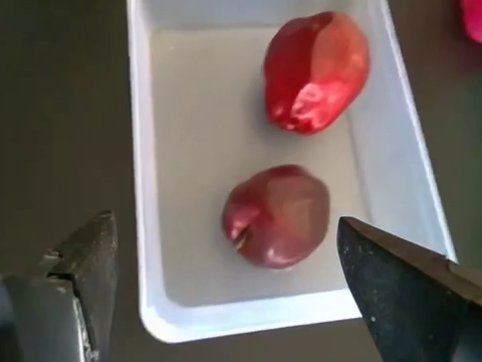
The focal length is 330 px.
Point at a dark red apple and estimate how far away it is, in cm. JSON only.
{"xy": [277, 205], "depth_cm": 20.5}
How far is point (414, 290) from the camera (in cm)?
7.0
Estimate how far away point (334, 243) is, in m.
0.268
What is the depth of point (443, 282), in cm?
6.4
